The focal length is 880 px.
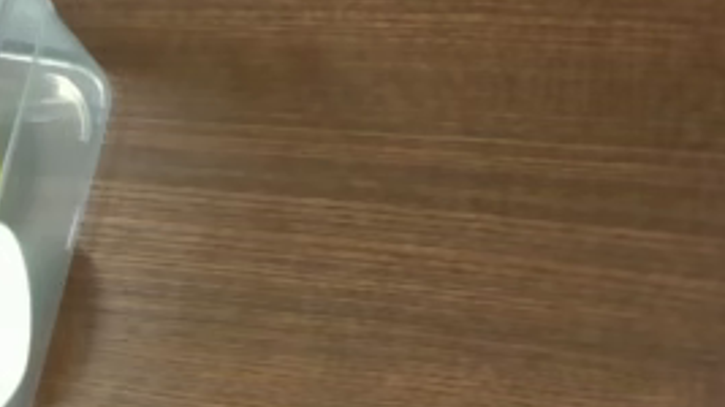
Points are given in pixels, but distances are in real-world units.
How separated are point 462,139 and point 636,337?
0.265ft

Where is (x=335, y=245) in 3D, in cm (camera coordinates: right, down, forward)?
(-0.9, 1.3, 28.8)

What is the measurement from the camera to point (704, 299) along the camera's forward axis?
27.4 centimetres

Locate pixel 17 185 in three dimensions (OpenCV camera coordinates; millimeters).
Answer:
(-122, -6, 302)

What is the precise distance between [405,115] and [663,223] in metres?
0.088

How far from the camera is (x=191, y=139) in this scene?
0.301 meters

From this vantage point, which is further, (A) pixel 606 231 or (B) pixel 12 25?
(A) pixel 606 231

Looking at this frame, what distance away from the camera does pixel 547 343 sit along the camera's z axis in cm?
27.5

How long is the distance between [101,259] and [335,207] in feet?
0.266

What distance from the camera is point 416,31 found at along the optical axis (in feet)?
0.995

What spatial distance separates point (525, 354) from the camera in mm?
275

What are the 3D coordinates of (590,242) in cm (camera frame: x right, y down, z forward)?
(7.0, 1.2, 28.1)

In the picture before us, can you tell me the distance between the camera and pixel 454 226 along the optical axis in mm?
286

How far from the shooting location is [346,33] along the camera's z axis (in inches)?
12.02

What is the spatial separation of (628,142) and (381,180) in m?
0.080

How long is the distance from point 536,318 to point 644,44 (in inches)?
3.85

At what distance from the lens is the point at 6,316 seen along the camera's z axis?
0.272m

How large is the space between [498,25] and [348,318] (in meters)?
0.111

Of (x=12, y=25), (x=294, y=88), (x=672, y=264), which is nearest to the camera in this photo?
(x=12, y=25)

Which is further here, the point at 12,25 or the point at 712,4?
the point at 712,4

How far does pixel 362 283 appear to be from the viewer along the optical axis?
0.284 meters

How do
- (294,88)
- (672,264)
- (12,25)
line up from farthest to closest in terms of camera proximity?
(294,88), (672,264), (12,25)

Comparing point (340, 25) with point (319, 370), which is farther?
point (340, 25)
